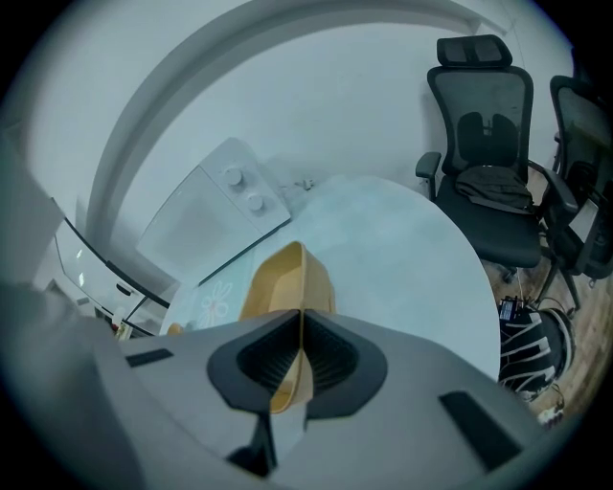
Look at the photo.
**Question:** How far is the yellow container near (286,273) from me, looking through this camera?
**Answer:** 20.5 cm.

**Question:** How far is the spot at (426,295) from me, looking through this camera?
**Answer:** 13.4 cm.

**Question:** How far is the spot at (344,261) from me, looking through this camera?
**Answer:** 22.9 cm.

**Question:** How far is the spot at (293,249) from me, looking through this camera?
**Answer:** 17.8 cm.

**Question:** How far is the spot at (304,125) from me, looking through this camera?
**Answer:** 52.0 cm.

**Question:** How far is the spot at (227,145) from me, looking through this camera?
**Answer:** 24.6 cm.

